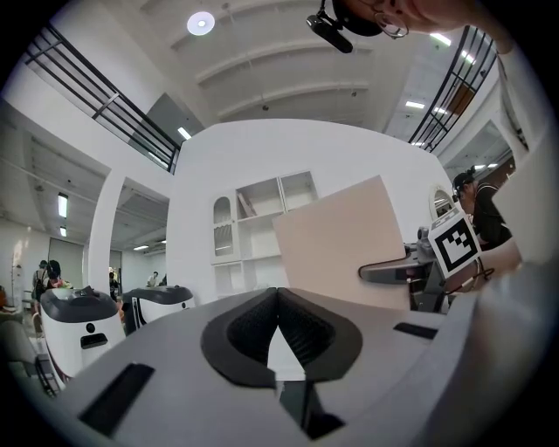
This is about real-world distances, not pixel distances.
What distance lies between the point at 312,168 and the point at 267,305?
1.36 m

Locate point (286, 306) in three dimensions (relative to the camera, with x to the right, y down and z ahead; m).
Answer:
(0.005, 0.066, 0.094)

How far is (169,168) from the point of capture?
179.6 cm

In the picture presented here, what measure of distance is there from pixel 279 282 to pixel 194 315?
1083mm

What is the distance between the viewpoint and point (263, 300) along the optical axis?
8.7cm

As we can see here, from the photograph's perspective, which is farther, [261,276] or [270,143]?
[270,143]

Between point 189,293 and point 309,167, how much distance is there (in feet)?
5.59

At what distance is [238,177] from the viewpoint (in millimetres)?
1392

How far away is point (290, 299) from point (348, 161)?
148.8cm

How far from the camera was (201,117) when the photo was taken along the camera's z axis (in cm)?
256.0

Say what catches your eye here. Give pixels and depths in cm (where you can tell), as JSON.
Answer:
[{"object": "shelf", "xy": [261, 217], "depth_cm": 101.4}, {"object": "box", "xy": [345, 241]}]

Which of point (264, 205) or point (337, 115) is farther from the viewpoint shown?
point (337, 115)

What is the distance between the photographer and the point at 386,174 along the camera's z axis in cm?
109.5

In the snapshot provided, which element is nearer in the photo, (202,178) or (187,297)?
(187,297)

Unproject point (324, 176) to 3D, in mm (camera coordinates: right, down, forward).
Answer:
(439, -457, 1207)

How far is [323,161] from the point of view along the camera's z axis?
125.3cm

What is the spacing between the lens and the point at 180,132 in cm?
273.9

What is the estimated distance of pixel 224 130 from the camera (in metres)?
1.72
